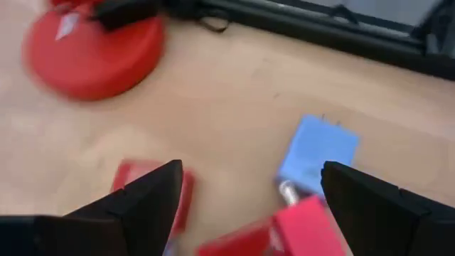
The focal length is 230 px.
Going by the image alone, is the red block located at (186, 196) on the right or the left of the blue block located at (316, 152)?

Left.

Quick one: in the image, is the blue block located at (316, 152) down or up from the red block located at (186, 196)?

Up.

